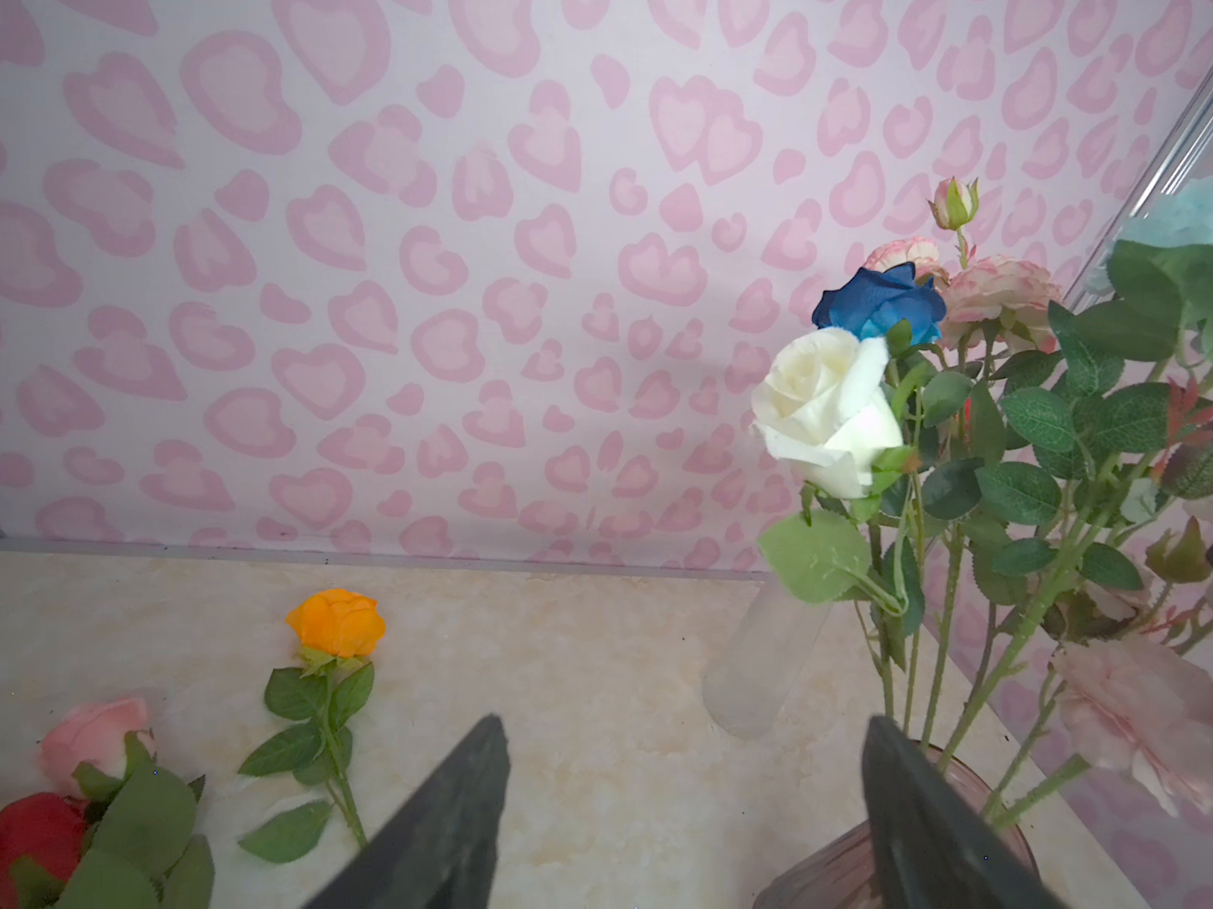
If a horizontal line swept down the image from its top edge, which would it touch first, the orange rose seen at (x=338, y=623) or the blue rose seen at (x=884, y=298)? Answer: The blue rose
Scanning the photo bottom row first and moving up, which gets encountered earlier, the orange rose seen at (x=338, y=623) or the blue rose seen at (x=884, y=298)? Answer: The orange rose
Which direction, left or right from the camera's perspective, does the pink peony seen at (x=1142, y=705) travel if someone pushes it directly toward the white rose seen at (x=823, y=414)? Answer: Left
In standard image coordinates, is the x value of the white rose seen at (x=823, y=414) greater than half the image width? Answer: Yes
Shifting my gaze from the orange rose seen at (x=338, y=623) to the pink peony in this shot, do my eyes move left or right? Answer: Right
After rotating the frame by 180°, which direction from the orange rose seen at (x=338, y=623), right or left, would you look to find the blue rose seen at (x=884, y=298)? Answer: Left
